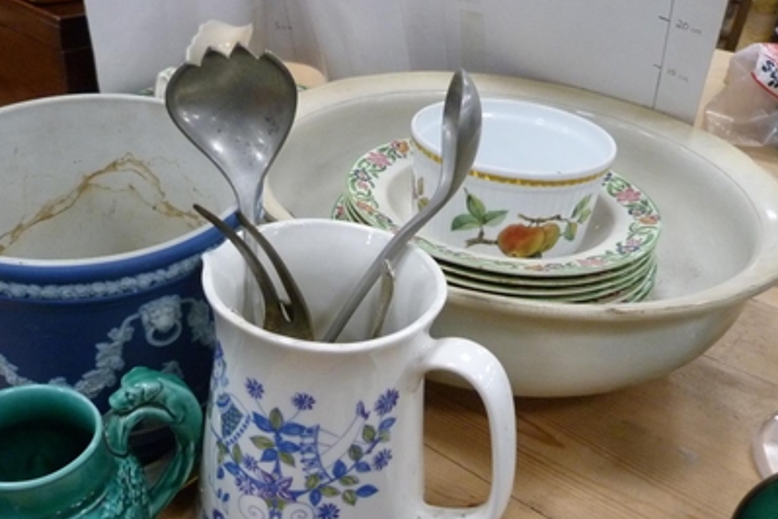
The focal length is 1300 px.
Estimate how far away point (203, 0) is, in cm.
106.4
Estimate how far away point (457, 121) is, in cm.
70.1
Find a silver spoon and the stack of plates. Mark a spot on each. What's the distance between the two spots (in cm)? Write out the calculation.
Silver spoon: pixel (447, 186), depth ≈ 68.8 cm
Stack of plates: pixel (521, 278), depth ≈ 75.5 cm
Offset in the image plane ≈ 6.6 cm
Depth offset = 75.5 - 68.8 = 6.7 cm
Straight-line distance = √(offset in the image plane² + depth offset²) = √(6.6² + 6.7²) = 9.4 cm
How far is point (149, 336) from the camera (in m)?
0.69
